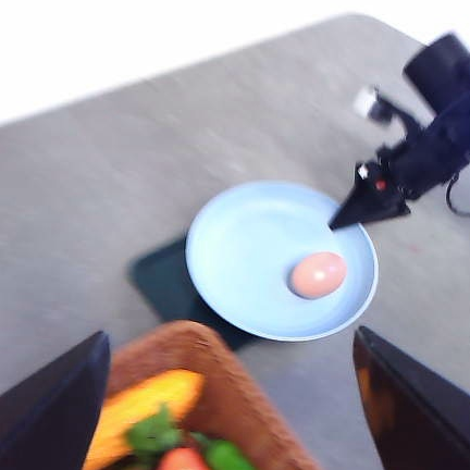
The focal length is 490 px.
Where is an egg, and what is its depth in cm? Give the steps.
Pixel: (318, 274)
Endpoints: (298, 295), (338, 255)
Size in the image = √((338 − 298)² + (295 − 255)²) = 57 px
Physical size ≈ 6.6 cm
Depth = focal length × physical size ÷ size in the image = 490 × 6.6 ÷ 57 = 56.7 cm
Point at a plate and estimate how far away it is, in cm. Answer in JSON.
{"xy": [252, 233], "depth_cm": 64.4}
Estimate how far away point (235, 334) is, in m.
0.543
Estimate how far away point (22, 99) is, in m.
0.769
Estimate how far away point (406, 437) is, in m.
0.097
